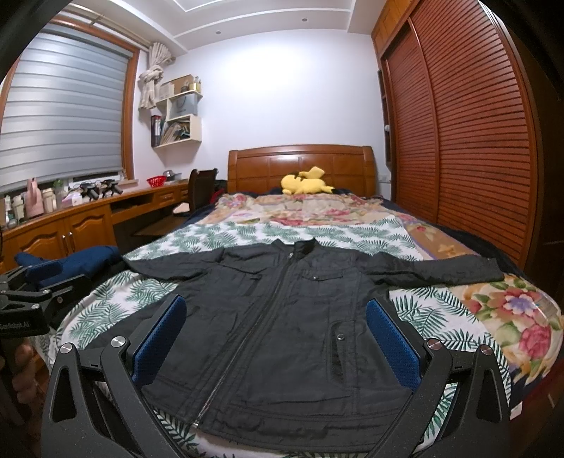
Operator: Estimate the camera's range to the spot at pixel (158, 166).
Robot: about 2.167 m
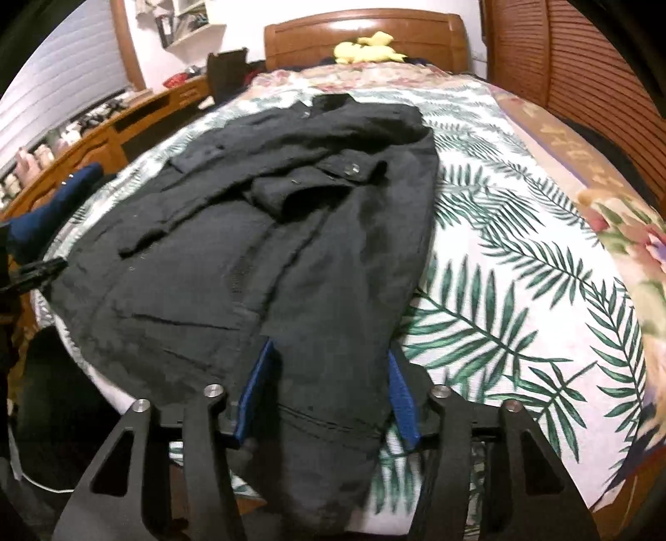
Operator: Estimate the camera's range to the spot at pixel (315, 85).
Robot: about 0.963 m
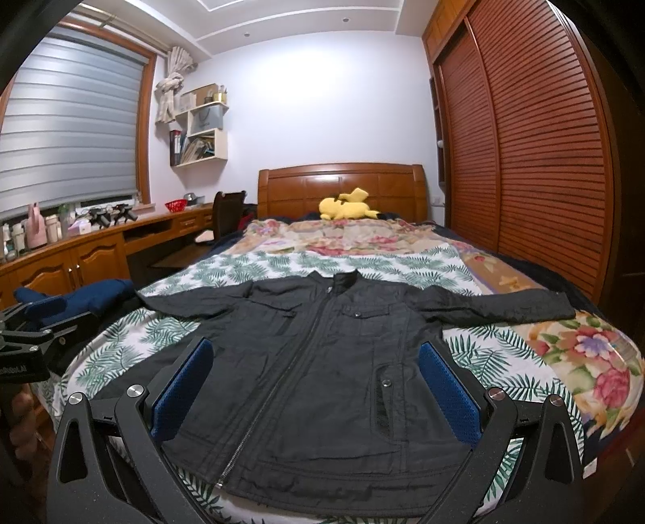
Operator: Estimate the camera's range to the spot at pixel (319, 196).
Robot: about 2.032 m
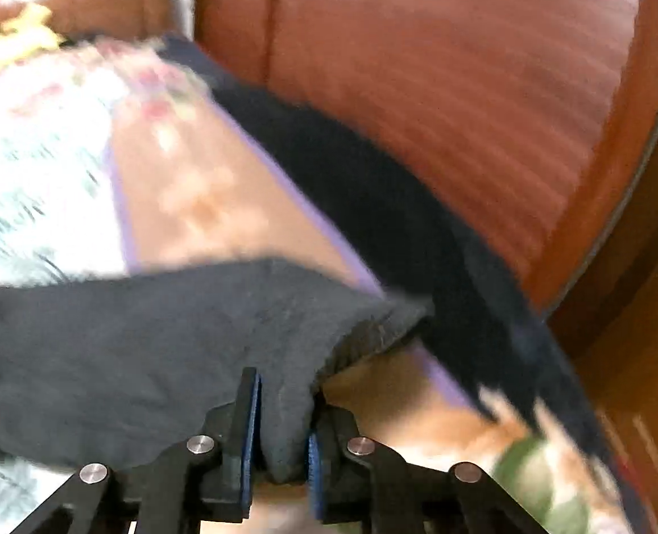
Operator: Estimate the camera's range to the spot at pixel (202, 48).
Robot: about 1.070 m
